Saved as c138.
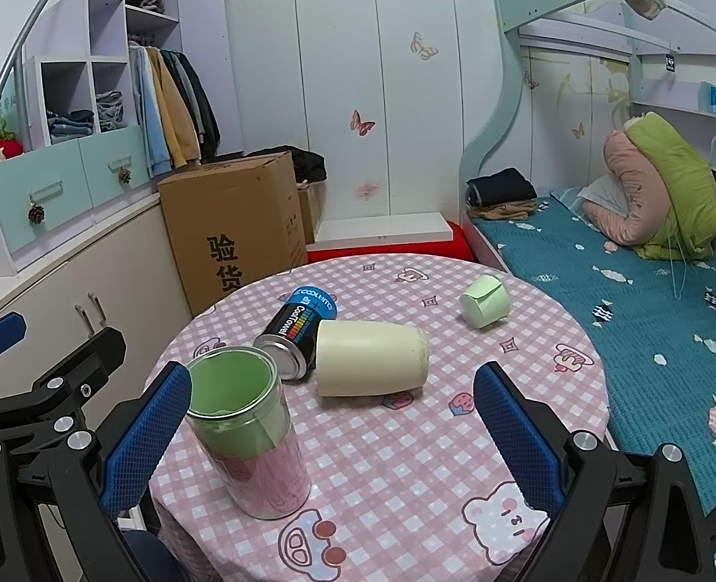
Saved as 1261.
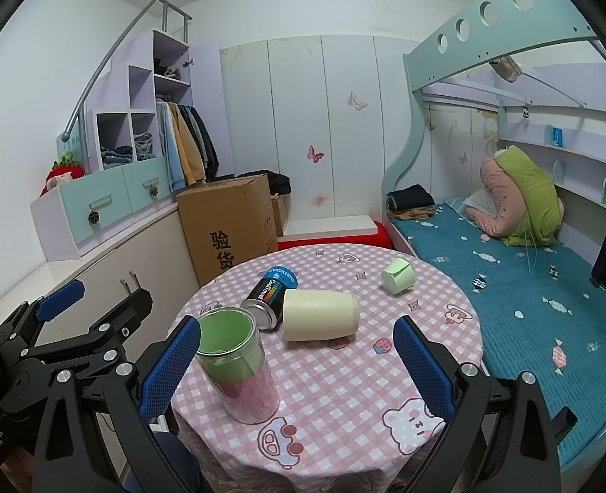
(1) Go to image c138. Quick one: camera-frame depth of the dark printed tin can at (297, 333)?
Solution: 38.0 centimetres
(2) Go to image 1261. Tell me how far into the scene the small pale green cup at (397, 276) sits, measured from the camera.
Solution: 41.5 centimetres
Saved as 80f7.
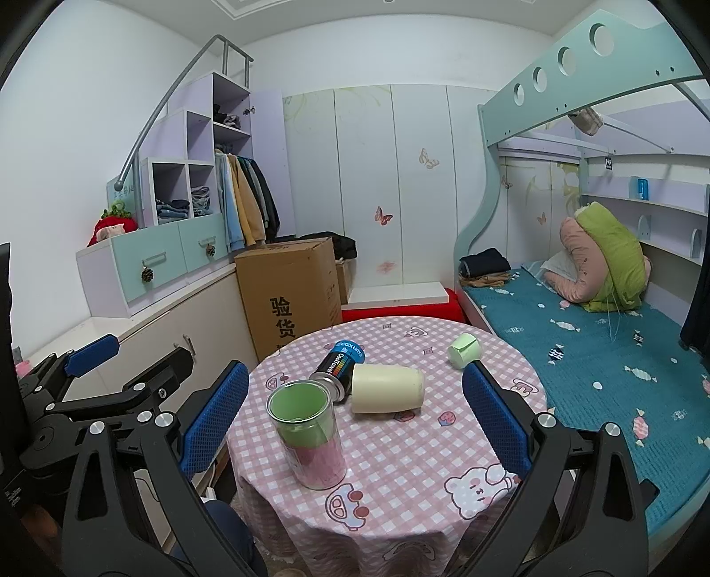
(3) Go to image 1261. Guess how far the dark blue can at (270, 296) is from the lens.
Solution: 38.2 centimetres
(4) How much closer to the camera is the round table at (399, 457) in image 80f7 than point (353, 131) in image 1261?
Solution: 132.9 centimetres
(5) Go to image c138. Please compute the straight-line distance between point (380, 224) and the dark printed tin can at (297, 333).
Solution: 145.4 centimetres
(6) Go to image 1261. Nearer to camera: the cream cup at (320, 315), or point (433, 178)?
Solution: The cream cup at (320, 315)
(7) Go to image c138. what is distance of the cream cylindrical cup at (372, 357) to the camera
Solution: 33.1 centimetres
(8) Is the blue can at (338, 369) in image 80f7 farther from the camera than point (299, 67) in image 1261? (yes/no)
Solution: No
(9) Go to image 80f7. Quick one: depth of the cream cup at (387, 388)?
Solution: 36.9 centimetres
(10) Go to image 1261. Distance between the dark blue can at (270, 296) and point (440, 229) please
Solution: 137.0 centimetres
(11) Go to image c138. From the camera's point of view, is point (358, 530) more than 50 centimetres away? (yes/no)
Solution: No
